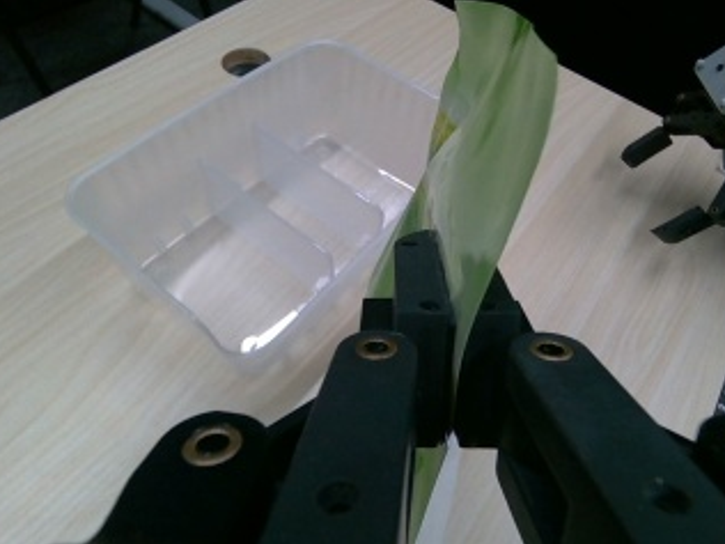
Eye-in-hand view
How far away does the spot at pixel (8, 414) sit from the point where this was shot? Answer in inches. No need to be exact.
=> roughly 12 in
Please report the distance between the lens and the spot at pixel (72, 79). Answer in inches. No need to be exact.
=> roughly 55 in
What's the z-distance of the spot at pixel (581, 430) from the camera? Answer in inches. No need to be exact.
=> roughly 2 in
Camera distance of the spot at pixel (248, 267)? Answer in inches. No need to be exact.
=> roughly 15 in
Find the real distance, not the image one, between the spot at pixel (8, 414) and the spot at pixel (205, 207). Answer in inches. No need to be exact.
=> roughly 7 in
